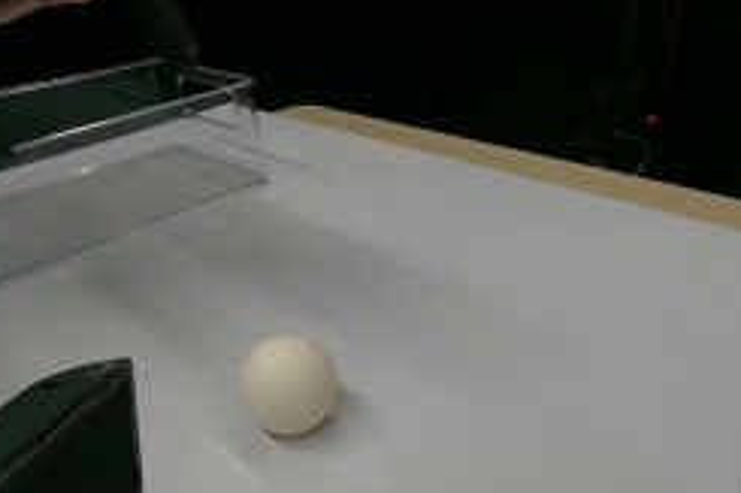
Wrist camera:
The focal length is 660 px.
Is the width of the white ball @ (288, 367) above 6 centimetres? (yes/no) no
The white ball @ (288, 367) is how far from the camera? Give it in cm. 24.8 centimetres
